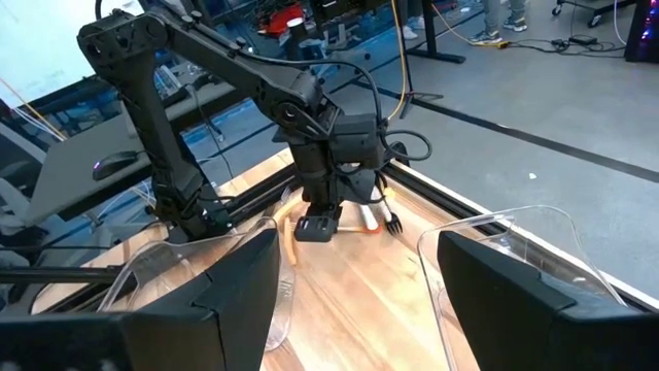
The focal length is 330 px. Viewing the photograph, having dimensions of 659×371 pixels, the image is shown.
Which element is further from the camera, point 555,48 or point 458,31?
point 458,31

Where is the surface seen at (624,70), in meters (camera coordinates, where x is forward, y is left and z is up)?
(2.270, -1.981, 0.785)

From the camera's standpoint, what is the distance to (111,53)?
16.35 inches

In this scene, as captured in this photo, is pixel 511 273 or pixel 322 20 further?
pixel 322 20

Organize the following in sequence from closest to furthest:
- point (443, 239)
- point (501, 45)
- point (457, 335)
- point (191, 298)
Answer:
point (191, 298)
point (443, 239)
point (457, 335)
point (501, 45)

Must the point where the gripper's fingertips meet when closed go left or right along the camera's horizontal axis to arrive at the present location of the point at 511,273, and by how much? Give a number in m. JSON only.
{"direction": "right", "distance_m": 0.029}

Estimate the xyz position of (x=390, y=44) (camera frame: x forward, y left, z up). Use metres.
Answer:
(3.723, -0.614, 1.567)

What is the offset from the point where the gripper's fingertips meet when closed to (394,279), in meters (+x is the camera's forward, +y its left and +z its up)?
(0.381, -0.076, -0.121)

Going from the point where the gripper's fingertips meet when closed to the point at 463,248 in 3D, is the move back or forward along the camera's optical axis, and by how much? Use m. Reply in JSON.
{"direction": "back", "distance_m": 0.019}

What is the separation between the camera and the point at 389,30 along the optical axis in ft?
12.514

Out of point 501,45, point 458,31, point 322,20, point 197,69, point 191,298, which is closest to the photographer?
point 191,298

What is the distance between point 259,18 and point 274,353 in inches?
107.75

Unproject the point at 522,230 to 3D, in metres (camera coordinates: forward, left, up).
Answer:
(0.463, -0.260, -0.063)

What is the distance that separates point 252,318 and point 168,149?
1.800ft

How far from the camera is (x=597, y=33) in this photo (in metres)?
2.765

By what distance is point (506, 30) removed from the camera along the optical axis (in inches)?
131.31

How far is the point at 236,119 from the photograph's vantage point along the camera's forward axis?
3.421 m

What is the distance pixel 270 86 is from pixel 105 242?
2.404 metres

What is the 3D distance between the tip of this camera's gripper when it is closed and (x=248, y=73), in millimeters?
365

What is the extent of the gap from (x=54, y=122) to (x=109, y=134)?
2.186m

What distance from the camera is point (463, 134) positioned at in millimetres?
2208

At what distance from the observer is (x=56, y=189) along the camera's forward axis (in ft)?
3.124

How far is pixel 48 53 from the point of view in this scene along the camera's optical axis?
237.8 cm

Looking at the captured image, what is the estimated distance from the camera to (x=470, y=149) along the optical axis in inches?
81.30

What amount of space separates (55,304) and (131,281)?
19.0cm

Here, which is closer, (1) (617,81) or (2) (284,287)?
(2) (284,287)

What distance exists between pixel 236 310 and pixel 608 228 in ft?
5.916
